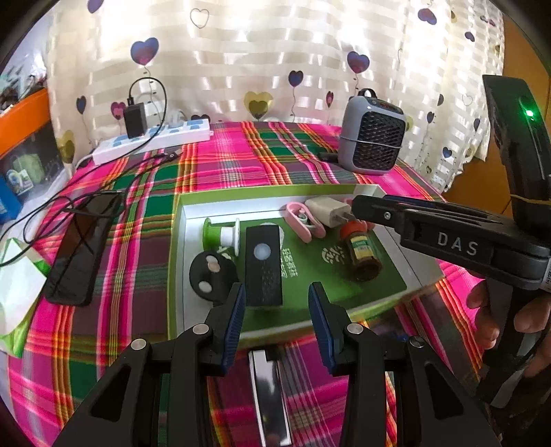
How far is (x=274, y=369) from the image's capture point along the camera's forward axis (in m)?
0.121

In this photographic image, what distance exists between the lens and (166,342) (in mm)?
70

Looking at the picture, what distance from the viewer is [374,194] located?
0.253m

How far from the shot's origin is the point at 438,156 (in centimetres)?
65.9

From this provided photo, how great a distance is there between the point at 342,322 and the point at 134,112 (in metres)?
0.440

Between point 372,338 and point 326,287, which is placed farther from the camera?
point 326,287

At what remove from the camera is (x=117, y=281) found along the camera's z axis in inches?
6.14

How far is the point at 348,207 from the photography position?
0.696ft

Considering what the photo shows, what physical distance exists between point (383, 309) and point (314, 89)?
1.657 ft

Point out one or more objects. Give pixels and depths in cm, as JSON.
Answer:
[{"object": "green-rimmed box lid", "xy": [269, 189], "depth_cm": 21.6}, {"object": "green-and-white spool", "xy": [220, 237], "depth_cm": 17.5}, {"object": "black disc", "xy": [210, 275], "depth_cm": 14.8}]

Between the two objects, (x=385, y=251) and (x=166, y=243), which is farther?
(x=385, y=251)

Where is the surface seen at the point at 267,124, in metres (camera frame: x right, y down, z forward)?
(-0.017, -0.255, 0.453)

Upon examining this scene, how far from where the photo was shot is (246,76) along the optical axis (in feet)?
1.225

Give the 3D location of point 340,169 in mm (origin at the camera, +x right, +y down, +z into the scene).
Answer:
(107, -106, 325)

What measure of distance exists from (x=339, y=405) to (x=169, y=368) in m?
0.124

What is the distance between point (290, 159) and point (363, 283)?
0.238 meters

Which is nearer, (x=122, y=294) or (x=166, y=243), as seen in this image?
(x=122, y=294)

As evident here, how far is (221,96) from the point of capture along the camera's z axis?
39.4cm
